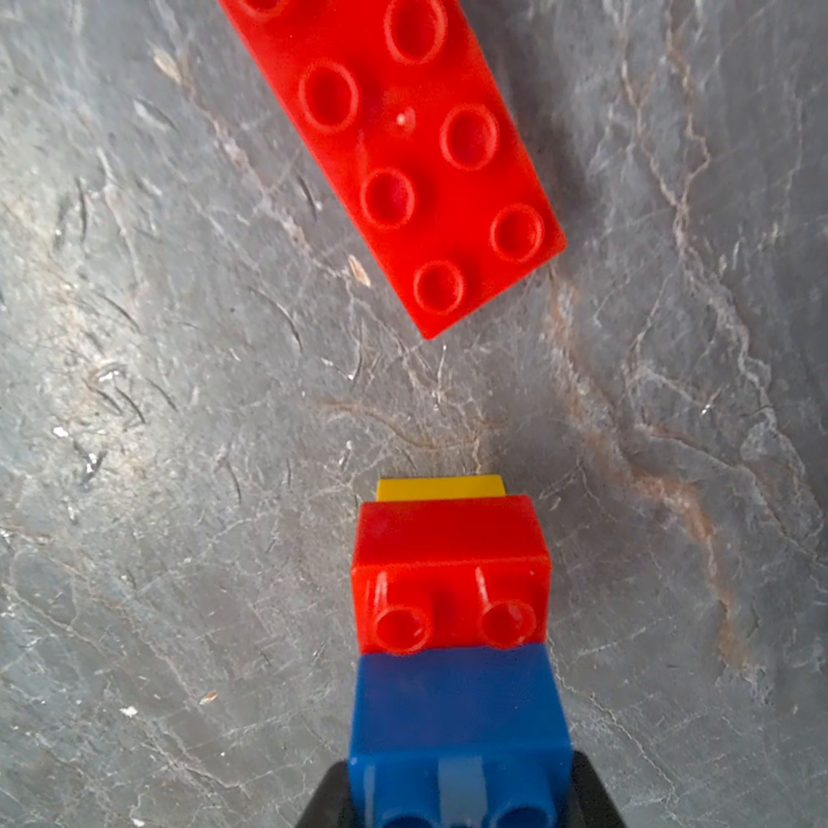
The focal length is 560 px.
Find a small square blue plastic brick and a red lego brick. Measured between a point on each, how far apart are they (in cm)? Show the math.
Small square blue plastic brick: pixel (459, 731), depth ≈ 8.2 cm
Red lego brick: pixel (375, 71), depth ≈ 9.0 cm
Difference in the image plane ≈ 9.6 cm
Depth difference = 9.0 - 8.2 = 0.8 cm
Straight-line distance = sqrt(difference in the image plane^2 + depth difference^2) = sqrt(9.6^2 + 0.8^2) = 9.6 cm
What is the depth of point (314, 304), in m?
0.124
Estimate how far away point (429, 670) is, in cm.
9.3
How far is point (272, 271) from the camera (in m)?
0.121
